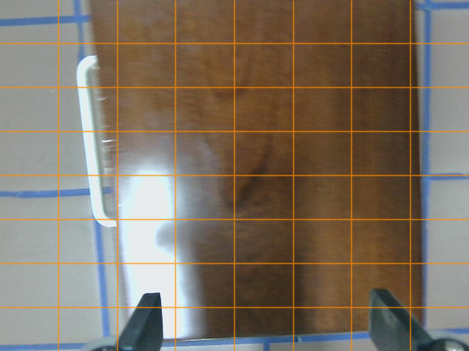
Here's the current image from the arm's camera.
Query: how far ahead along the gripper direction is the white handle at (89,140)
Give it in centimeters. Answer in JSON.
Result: {"result_cm": 18.0}
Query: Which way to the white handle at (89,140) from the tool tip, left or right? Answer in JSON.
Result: {"result": "left"}
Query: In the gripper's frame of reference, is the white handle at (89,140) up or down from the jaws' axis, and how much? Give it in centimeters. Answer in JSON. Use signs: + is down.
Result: {"down_cm": -7.4}
